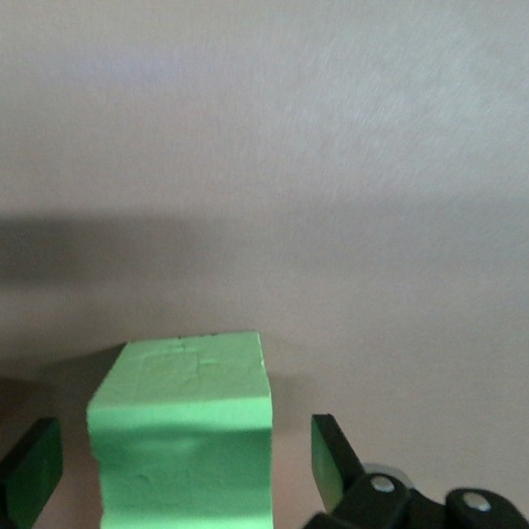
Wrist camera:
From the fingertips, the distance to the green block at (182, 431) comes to 4 centimetres.
